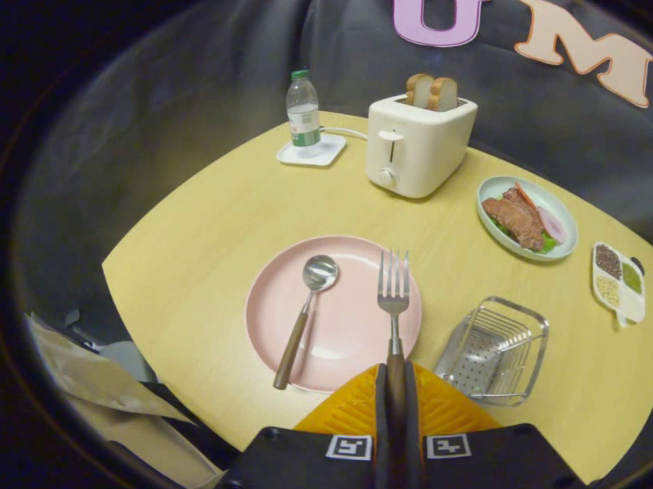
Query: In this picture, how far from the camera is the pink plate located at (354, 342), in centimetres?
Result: 26.9 centimetres
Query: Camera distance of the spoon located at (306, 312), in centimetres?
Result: 28.4 centimetres
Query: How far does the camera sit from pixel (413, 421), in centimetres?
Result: 7.0 centimetres
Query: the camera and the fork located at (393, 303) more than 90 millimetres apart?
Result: yes
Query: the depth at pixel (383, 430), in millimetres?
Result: 68 millimetres
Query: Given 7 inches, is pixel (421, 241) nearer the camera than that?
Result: no
